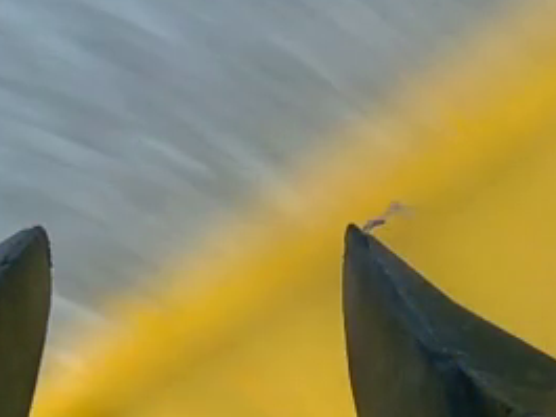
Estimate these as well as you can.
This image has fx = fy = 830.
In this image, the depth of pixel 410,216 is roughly 11.7 inches.
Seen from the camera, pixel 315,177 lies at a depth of 11.5 inches.
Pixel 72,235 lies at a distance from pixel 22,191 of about 0.9 inches.
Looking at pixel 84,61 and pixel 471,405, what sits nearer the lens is pixel 471,405.
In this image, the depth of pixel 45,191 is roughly 11.2 inches.
